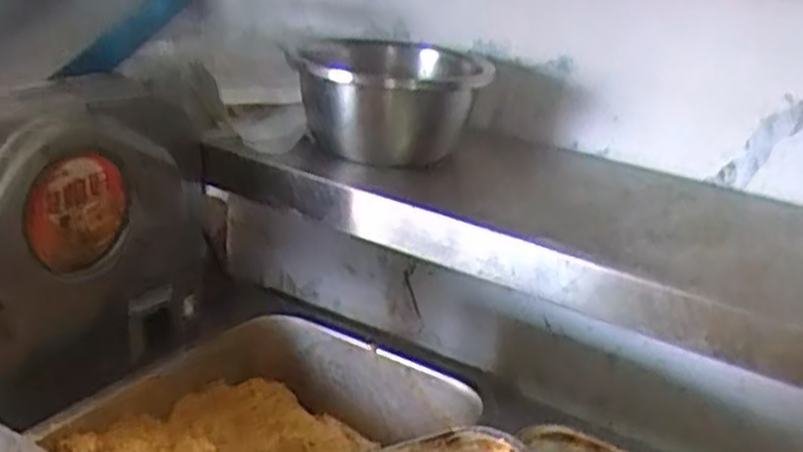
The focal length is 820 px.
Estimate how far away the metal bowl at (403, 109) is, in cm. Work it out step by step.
Edge pixels: (286, 58), (495, 73)
Actual size ≈ 21.4 cm
Size in the image = √((495 - 286)² + (73 - 58)²) = 210 px
Distance = focal length · actual size / size in the image = 820 · 21.4 / 210 = 83.6 cm
